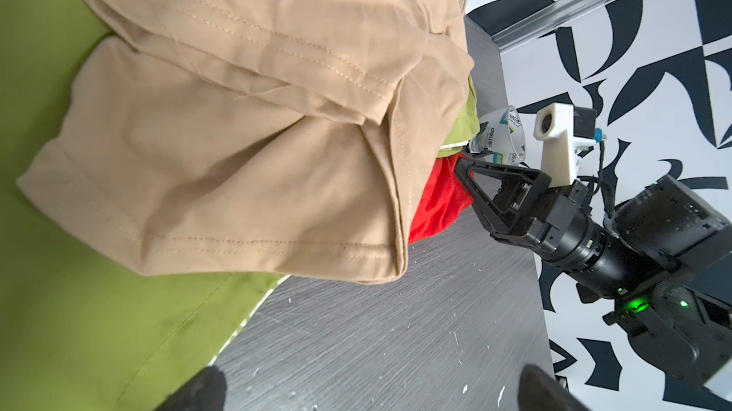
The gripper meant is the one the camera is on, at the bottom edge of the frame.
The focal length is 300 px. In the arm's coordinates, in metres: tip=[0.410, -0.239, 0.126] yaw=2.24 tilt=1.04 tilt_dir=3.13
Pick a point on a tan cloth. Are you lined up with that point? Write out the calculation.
Tan cloth: at (263, 111)
Going straight down, the gripper lands at: (216, 350)
Gap right in the image ≈ -0.013 m, after correcting for the viewing angle (in raw pixels, the point is right of the landing spot)
Gap up in the image ≈ 0.107 m
Image right, in the arm's axes = (cos(yaw), sin(yaw)) = (cos(2.24), sin(2.24)) = (-0.620, 0.784)
Image up, in the arm's axes = (-sin(yaw), cos(yaw)) = (-0.784, -0.620)
Move = gap right × image right + gap up × image up = -0.013 × (-0.620, 0.784) + 0.107 × (-0.784, -0.620) = (-0.076, -0.077) m
New position = tip + move = (0.410, -0.239) + (-0.076, -0.077) = (0.334, -0.316) m
Distance to move = √((-0.076)² + (-0.077)²) = 0.108 m
Lined up (within 0.02 m)? 0.108 ≥ 0.02, so no
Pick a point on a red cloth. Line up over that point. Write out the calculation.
Red cloth: at (444, 200)
Going straight down, the gripper lands at: (216, 350)
Gap right in the image ≈ 0.194 m
Gap up in the image ≈ 0.116 m
Image right, in the arm's axes = (cos(yaw), sin(yaw)) = (cos(2.24), sin(2.24)) = (-0.620, 0.784)
Image up, in the arm's axes = (-sin(yaw), cos(yaw)) = (-0.784, -0.620)
Move = gap right × image right + gap up × image up = 0.194 × (-0.620, 0.784) + 0.116 × (-0.784, -0.620) = (-0.211, 0.080) m
New position = tip + move = (0.410, -0.239) + (-0.211, 0.080) = (0.199, -0.159) m
Distance to move = √((-0.211)² + 0.080²) = 0.226 m
Lined up before moving (within 0.02 m)? 0.226 ≥ 0.02, so no
